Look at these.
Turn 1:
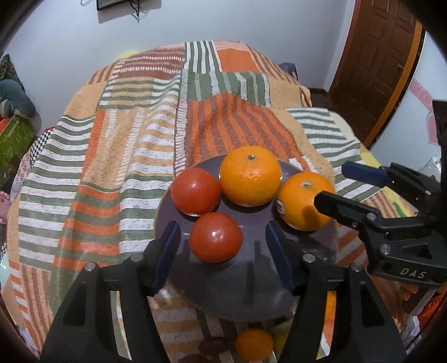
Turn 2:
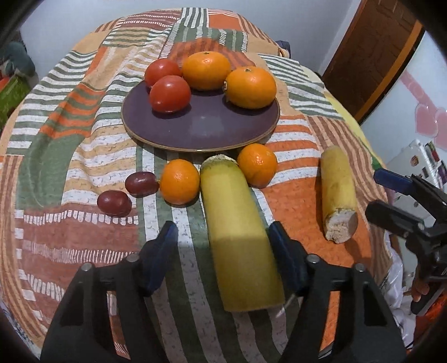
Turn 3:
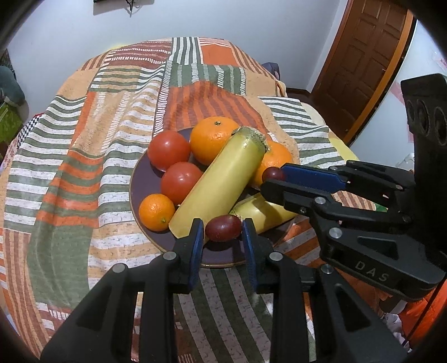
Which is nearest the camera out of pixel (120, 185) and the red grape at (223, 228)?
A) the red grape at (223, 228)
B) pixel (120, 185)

A

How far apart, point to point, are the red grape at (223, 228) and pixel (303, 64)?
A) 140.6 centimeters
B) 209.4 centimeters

B

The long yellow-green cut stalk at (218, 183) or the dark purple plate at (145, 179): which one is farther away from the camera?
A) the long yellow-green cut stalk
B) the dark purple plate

B

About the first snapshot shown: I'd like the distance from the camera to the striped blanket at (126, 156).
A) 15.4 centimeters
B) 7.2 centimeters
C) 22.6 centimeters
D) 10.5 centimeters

C

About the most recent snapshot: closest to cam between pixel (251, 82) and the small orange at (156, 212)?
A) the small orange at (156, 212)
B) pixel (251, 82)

A

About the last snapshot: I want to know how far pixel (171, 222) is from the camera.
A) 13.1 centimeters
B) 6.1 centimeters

A

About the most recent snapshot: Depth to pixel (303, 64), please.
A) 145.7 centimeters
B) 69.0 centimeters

A

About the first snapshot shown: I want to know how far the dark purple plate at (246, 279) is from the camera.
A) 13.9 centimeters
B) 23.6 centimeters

A

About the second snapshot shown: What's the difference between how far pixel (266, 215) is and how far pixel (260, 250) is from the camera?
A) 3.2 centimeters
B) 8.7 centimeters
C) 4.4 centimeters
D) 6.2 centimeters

C

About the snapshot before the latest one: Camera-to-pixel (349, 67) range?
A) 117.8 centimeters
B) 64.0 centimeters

A

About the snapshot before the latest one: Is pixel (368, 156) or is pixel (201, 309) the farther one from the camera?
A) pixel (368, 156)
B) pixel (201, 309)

A

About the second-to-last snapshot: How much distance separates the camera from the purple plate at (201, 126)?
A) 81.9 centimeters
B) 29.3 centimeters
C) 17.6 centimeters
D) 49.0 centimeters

C

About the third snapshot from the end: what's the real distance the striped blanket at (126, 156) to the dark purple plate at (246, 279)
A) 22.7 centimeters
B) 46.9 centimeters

A

